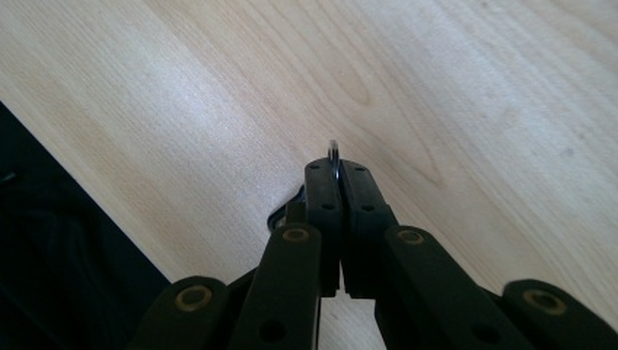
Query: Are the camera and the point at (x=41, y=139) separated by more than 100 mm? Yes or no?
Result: Yes
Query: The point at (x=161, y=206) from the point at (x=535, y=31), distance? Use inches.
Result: 7.4 in
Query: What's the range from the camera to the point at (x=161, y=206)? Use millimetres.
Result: 161 mm
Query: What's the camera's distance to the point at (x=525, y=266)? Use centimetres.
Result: 14.2 cm
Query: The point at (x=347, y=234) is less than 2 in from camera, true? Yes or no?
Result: No
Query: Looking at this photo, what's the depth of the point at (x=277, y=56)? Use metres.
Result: 0.144 m
